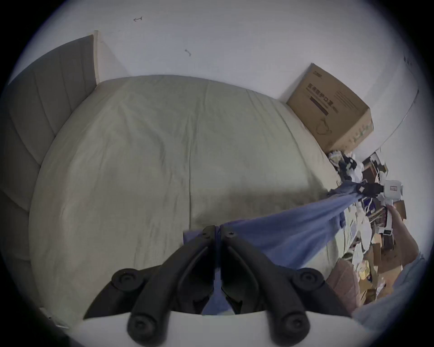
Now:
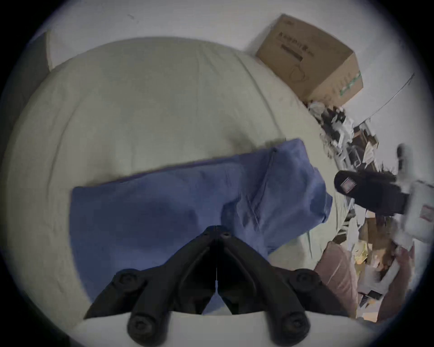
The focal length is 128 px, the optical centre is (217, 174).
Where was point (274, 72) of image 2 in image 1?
[303, 123]
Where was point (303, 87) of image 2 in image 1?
[326, 140]
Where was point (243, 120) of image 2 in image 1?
[298, 188]
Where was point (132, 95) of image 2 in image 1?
[239, 166]
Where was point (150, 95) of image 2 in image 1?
[251, 169]
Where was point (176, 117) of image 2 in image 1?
[270, 189]
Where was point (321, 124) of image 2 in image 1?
[337, 171]
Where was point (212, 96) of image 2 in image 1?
[281, 169]
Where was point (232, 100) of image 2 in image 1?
[290, 171]
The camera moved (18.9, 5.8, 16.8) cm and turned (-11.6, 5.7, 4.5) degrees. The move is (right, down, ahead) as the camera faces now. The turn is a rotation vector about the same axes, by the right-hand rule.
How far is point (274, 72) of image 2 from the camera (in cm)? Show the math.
Match in image 1: (303, 123)
Lens distortion: too large to triangulate
Estimated depth ≈ 62.5 cm
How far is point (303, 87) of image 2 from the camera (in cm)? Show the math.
Match in image 1: (326, 140)
Lens distortion: too large to triangulate
Estimated depth ≈ 50.7 cm
